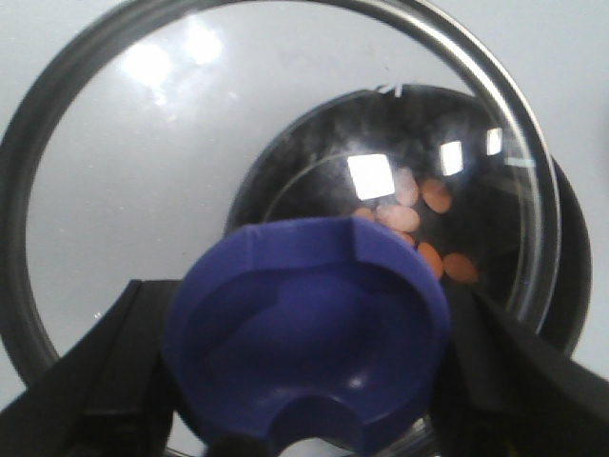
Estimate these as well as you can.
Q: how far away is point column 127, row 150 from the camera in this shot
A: about 30 centimetres
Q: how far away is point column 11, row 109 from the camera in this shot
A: about 30 centimetres
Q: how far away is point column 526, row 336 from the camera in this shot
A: about 8 centimetres
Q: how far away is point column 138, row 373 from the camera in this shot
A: about 8 centimetres
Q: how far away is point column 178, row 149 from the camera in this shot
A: about 30 centimetres
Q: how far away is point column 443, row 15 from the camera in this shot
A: about 15 centimetres
